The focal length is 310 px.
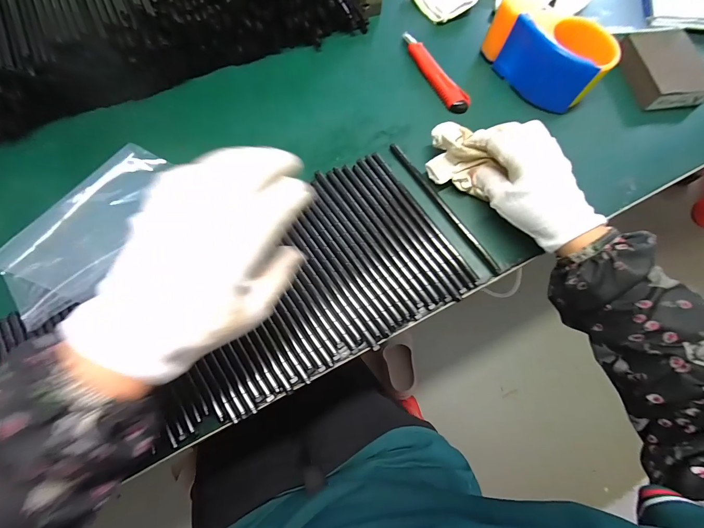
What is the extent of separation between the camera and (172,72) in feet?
1.197

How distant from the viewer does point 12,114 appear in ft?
1.068

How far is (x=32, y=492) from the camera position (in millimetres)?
136

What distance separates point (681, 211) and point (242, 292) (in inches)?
71.13

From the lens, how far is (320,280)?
29.1 centimetres

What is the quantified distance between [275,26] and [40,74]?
24.5cm

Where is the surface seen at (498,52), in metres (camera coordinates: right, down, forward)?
(0.176, -0.254, 0.374)

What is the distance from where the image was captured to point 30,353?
15.5cm

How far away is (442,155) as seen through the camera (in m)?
0.323

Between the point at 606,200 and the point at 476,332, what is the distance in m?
0.771

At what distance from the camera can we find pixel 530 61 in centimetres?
35.2

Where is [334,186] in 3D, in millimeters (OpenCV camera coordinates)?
(-19, -81, 325)

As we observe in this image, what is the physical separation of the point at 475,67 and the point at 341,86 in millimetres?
175

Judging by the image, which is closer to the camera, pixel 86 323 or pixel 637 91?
pixel 86 323

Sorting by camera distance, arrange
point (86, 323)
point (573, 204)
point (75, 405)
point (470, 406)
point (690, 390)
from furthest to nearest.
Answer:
point (470, 406) > point (573, 204) > point (690, 390) > point (86, 323) > point (75, 405)

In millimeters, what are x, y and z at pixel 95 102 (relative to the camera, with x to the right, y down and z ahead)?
(-296, -186, 359)

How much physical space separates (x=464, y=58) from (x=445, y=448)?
0.512m

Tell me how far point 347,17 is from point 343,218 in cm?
27.8

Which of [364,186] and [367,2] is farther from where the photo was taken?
[367,2]

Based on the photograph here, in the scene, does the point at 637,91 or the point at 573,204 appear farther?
the point at 637,91

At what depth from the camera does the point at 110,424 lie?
0.151m

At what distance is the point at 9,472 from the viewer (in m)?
0.129

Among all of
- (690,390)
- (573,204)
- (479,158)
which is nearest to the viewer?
(690,390)
